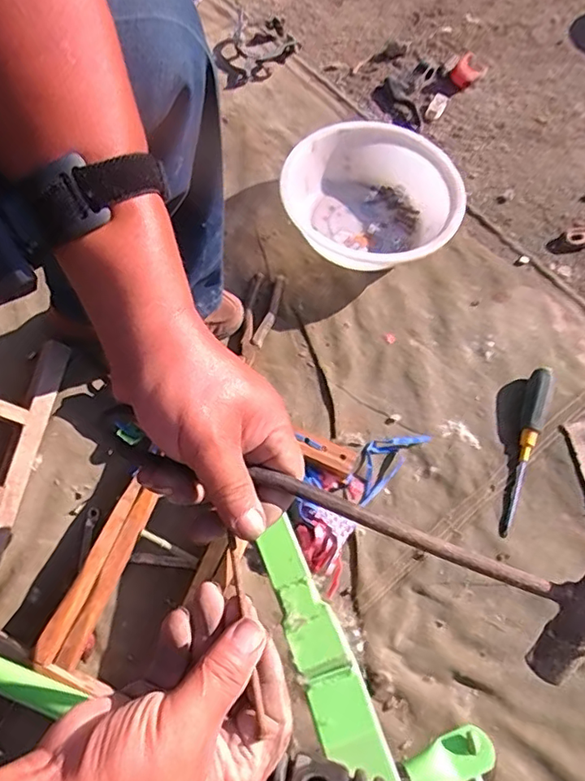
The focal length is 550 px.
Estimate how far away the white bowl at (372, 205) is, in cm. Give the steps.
Opposite edges: (279, 195), (466, 195)
Actual size across the line of sight ≈ 27.5 cm
Apparent size = 466 - 279 = 187 px
Distance = focal length · actual size / apparent size = 550 · 27.5 / 187 = 80.9 cm
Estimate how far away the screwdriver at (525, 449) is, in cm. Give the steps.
Opposite edges: (544, 367), (499, 537)
Actual size across the line of sight ≈ 22.2 cm
Apparent size = √((544 - 499)² + (537 - 367)²) = 176 px
Distance = focal length · actual size / apparent size = 550 · 22.2 / 176 = 69.4 cm
